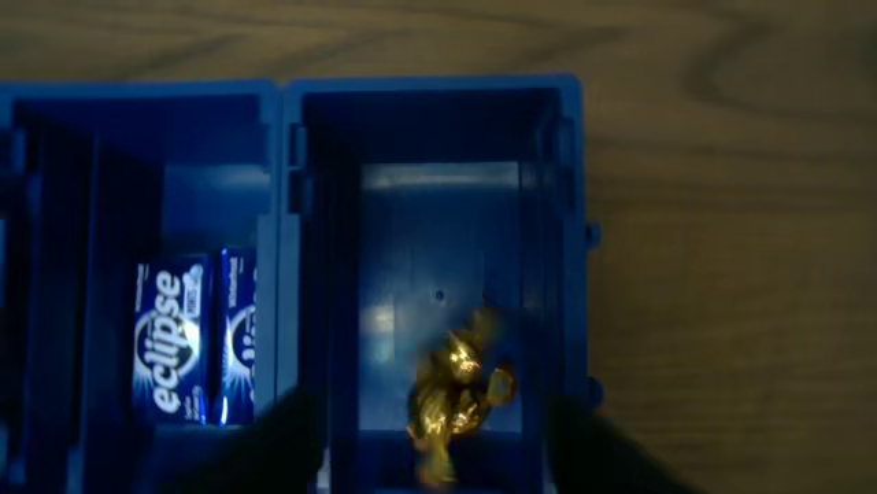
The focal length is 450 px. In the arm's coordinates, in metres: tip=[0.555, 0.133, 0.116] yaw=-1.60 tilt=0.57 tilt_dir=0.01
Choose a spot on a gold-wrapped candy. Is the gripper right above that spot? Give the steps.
Gold-wrapped candy: at (455, 397)
Where the gripper would land: (443, 333)
Gap right in the picture ≈ 0.006 m
Gap up in the picture ≈ -0.025 m
Picture right, in the arm's axes = (cos(yaw), sin(yaw)) = (cos(-1.60), sin(-1.60)) = (-0.029, -1.000)
Picture up, in the arm's axes = (-sin(yaw), cos(yaw)) = (1.000, -0.029)
Move = gap right × picture right + gap up × picture up = 0.006 × (-0.029, -1.000) + (-0.025) × (1.000, -0.029) = (-0.025, -0.005) m
Goal = tip + move = (0.555, 0.133) + (-0.025, -0.005) = (0.530, 0.128) m
Distance to move = √((-0.025)² + (-0.005)²) = 0.025 m
Lined up (within 0.02 m)? 0.025 ≥ 0.02, so no
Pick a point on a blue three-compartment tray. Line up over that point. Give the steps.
Blue three-compartment tray: at (398, 183)
Where the gripper would land: (443, 333)
Gap right in the picture ≈ -0.025 m
Gap up in the picture ≈ 0.073 m
Picture right, in the arm's axes = (cos(yaw), sin(yaw)) = (cos(-1.60), sin(-1.60)) = (-0.029, -1.000)
Picture up, in the arm's axes = (-sin(yaw), cos(yaw)) = (1.000, -0.029)
Move = gap right × picture right + gap up × picture up = -0.025 × (-0.029, -1.000) + 0.073 × (1.000, -0.029) = (0.074, 0.023) m
Goal = tip + move = (0.555, 0.133) + (0.074, 0.023) = (0.629, 0.156) m
Distance to move = √(0.074² + 0.023²) = 0.077 m
Lined up before the move (within 0.02 m)? 0.077 ≥ 0.02, so no
